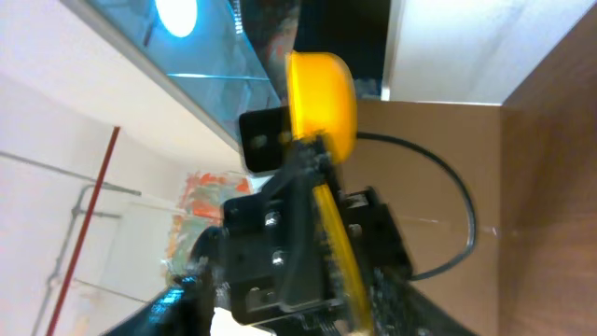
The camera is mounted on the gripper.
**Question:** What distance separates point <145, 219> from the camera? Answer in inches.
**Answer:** about 89.0 inches

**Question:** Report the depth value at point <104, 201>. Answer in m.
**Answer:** about 1.951 meters

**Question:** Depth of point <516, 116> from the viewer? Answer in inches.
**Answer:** about 33.0 inches

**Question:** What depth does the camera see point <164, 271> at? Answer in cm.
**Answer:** about 211.7 centimeters

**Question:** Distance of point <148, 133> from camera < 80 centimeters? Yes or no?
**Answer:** no

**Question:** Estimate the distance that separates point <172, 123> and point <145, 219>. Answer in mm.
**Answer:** about 1011 millimeters

